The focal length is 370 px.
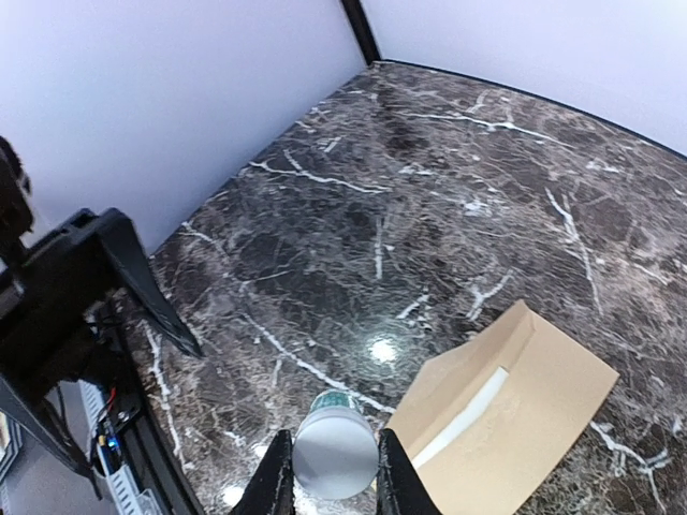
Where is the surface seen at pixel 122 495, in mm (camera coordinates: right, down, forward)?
(-270, 303, 350)

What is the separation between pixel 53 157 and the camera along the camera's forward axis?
44.6 cm

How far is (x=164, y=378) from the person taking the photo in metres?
0.435

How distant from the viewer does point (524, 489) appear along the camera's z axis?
232 millimetres

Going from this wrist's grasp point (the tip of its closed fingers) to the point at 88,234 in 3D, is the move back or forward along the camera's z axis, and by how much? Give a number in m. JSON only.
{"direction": "forward", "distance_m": 0.064}

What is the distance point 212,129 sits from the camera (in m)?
0.603

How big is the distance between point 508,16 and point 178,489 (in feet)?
2.515

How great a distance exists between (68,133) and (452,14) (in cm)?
64.8

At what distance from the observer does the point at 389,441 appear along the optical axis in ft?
0.273

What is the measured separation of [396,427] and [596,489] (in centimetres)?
18.7

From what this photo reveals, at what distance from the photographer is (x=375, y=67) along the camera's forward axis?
0.679 m

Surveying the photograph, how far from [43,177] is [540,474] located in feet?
2.401

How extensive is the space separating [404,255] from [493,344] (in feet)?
0.476

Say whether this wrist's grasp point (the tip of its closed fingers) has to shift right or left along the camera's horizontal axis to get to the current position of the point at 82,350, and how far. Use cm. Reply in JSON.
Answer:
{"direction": "left", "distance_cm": 14.5}

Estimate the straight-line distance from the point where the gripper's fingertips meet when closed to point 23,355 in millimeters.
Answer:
171

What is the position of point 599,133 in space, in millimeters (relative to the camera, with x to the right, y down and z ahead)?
(363, -171, 393)

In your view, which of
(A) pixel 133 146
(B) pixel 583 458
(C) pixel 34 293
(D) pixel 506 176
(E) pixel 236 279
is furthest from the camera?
(A) pixel 133 146

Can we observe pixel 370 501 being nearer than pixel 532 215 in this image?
Yes

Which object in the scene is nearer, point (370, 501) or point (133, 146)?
point (370, 501)

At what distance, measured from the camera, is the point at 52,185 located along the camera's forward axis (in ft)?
1.520

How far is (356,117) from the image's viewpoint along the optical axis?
0.595m

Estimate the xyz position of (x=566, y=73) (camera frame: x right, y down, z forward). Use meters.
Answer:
(0.342, -0.273, 0.421)

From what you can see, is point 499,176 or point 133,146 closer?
point 499,176

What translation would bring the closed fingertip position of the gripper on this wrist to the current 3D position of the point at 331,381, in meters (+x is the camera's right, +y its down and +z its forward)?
(-0.003, 0.072, 0.263)

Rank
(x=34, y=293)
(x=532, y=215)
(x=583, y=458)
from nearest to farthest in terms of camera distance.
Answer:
1. (x=34, y=293)
2. (x=583, y=458)
3. (x=532, y=215)

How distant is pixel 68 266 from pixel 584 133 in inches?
22.25

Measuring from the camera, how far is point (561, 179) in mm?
381
